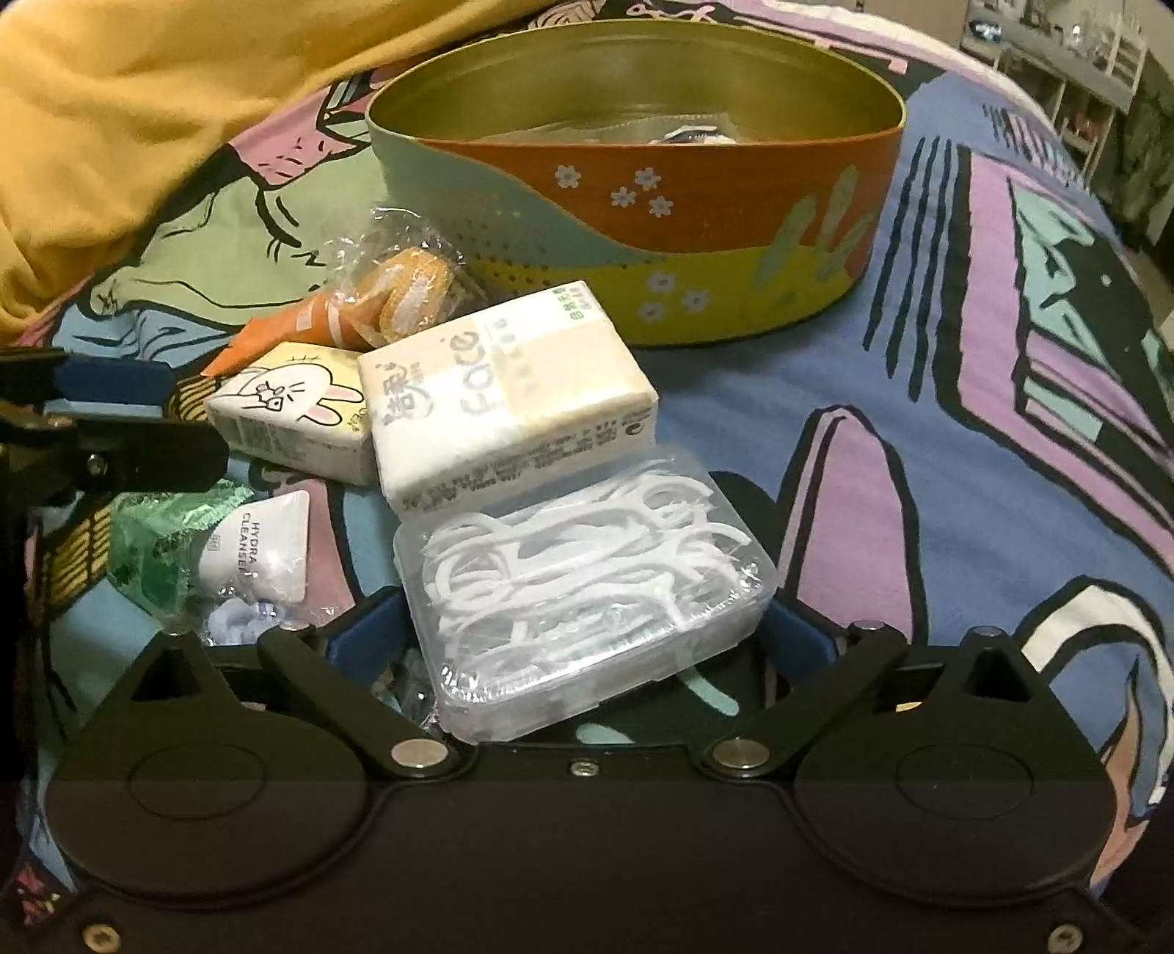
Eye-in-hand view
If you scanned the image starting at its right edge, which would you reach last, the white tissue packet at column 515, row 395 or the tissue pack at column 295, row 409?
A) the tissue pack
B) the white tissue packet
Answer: A) the tissue pack
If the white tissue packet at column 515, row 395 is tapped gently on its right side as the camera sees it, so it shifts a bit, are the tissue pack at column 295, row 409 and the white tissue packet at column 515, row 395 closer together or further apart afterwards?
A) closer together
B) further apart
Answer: A) closer together
